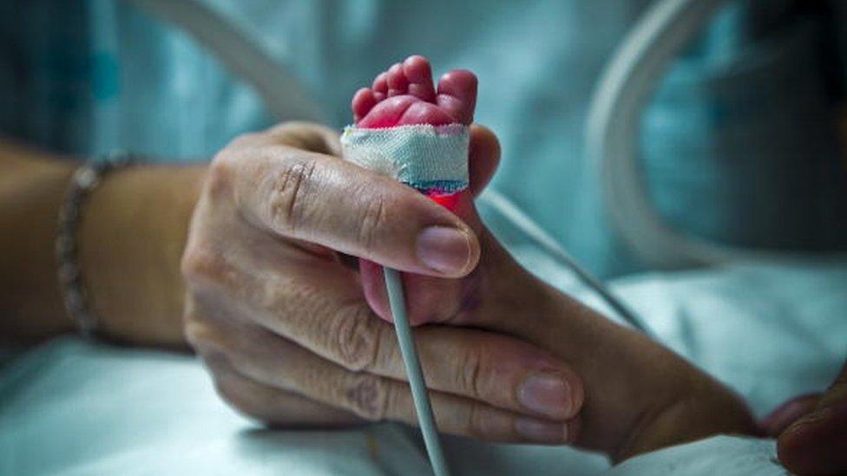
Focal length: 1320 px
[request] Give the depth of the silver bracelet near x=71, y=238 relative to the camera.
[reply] approximately 397 mm
